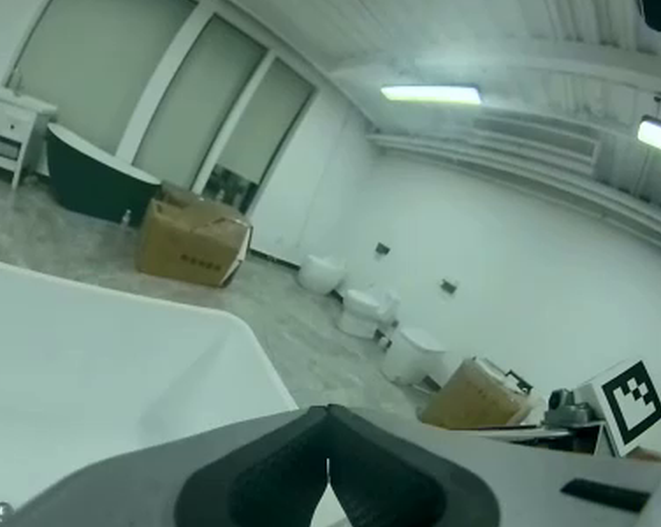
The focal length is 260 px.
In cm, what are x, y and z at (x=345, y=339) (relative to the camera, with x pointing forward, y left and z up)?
(277.0, -16.4, -81.9)

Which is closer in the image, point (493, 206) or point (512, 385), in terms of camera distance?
point (512, 385)

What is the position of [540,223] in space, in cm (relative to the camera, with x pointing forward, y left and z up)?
(247.0, -227.0, 45.0)

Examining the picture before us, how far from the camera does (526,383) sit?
81.88 inches

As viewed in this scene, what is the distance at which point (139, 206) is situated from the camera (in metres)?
2.324

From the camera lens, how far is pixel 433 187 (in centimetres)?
352.9

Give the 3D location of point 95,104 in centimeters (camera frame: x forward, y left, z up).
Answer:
(213.8, 259.3, 183.2)

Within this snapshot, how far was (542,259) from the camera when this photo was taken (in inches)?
93.71

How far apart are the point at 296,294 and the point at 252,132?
7.477 ft

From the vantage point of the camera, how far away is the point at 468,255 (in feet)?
9.709

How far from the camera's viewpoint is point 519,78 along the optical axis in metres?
1.757

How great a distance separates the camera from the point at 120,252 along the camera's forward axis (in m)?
1.851

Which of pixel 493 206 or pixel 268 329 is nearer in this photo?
pixel 268 329

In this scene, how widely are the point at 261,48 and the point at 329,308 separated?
3599 mm

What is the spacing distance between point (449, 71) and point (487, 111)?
59.1cm

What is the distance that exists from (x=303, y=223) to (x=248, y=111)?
1.822 metres

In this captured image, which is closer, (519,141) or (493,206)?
(519,141)

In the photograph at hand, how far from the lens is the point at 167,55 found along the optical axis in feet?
7.556

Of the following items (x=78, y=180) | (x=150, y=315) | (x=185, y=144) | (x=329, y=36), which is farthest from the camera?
(x=185, y=144)

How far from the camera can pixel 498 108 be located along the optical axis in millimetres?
2141

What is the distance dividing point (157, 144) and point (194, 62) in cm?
111.1

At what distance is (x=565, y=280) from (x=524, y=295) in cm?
44.3

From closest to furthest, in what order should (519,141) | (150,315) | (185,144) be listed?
1. (150,315)
2. (519,141)
3. (185,144)
